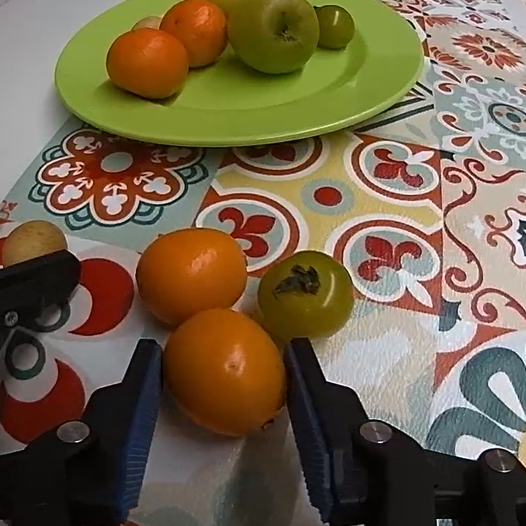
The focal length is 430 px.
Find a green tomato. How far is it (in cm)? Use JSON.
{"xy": [304, 291], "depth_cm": 12.0}
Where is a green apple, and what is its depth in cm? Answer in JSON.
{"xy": [272, 23], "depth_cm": 19.8}
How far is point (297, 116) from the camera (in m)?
0.18
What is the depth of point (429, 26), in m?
0.28
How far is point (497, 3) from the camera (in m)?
0.32
